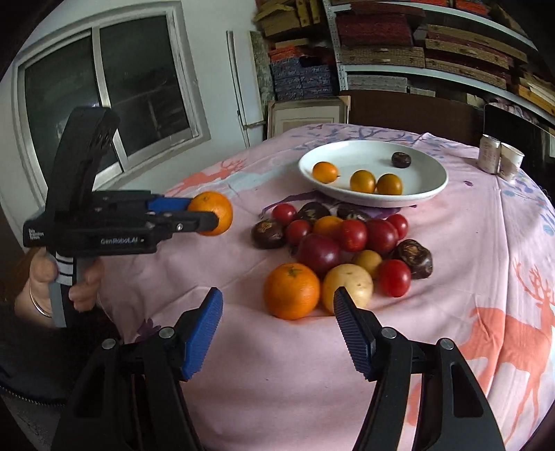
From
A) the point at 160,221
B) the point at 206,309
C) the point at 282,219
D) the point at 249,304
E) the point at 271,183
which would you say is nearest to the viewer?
the point at 206,309

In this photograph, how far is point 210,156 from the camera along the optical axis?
1.34 metres

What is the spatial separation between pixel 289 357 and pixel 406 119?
135.2 centimetres

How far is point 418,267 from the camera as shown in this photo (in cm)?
16.0

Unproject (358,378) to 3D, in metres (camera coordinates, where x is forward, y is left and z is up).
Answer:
(0.111, -0.052, -0.093)

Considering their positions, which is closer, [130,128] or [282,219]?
[282,219]

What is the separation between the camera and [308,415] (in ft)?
0.31

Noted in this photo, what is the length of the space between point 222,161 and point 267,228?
35.1 centimetres

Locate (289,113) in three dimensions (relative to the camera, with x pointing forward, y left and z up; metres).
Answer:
(1.381, -0.071, 0.898)

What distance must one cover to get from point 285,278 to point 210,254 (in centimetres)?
12.7

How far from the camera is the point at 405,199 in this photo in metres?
0.22

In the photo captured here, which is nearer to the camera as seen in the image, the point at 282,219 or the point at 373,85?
the point at 282,219

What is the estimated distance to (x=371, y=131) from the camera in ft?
1.96

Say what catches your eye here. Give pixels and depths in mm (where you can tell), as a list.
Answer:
- yellow fruit (348, 287)
- window (111, 90)
- orange (222, 207): 195 mm

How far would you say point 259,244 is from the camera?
0.769 feet

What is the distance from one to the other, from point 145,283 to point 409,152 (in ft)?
1.62

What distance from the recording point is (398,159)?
33.8 centimetres

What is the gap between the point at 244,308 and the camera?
0.17 metres
